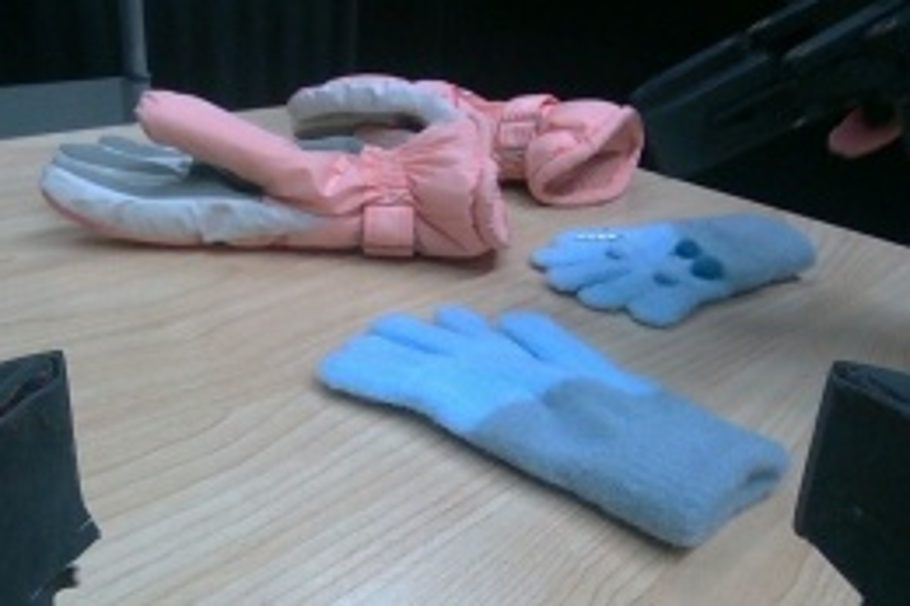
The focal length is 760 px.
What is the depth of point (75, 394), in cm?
23.5
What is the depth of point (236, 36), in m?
1.335
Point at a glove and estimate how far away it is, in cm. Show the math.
Pixel: (512, 387)
Endpoints: (374, 323), (759, 500)
Apparent size = √((759 − 374)² + (500 − 323)²) = 424 px
Actual size ≈ 13.2 cm
Distance = focal length × actual size / apparent size = 760 × 13.2 / 424 = 23.7 cm
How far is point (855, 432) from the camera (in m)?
0.082
